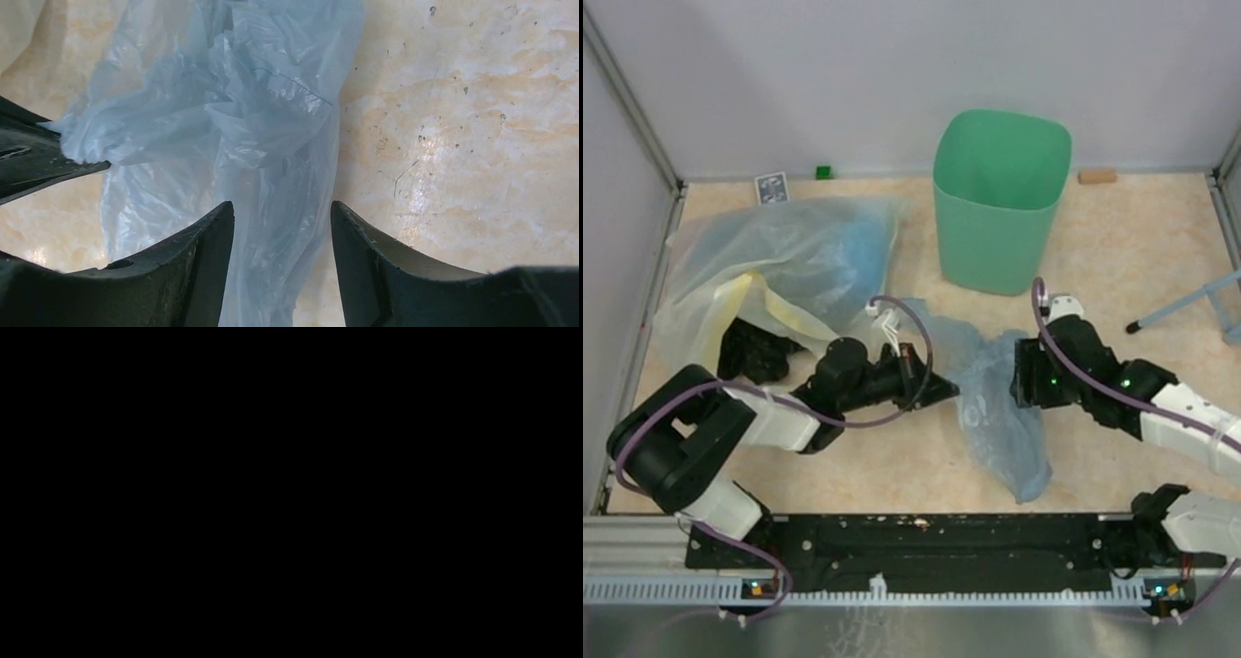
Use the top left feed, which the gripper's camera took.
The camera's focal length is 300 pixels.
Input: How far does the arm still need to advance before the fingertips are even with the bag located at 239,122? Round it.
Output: 9 centimeters.
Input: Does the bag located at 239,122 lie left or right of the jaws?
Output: Left.
